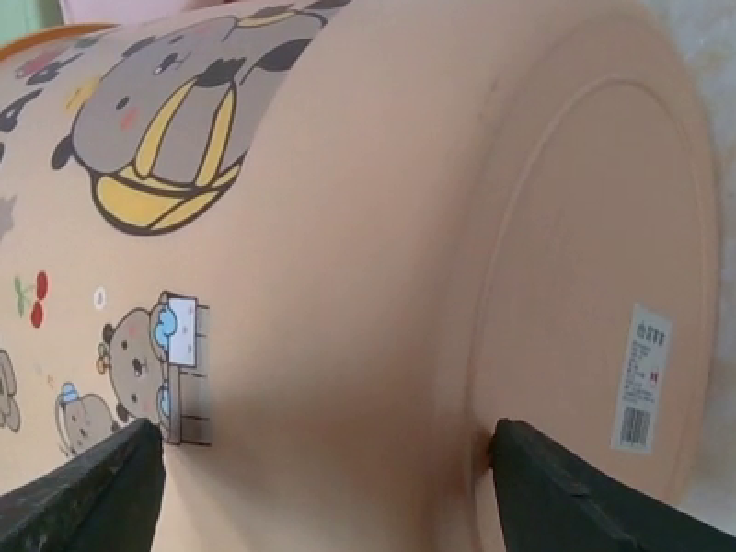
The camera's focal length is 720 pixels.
Camera-to-point (241, 201) range?
[1] 28.3 centimetres
[2] 14.1 centimetres
[3] 56.9 centimetres
[4] 7.0 centimetres
=> 2
Camera-to-point (138, 510) range?
[1] 7.6 centimetres
[2] 12.3 centimetres
[3] 19.9 centimetres
[4] 32.2 centimetres
=> 2
Camera-to-point (41, 442) range?
[1] 35.6 centimetres
[2] 18.4 centimetres
[3] 9.5 centimetres
=> 2
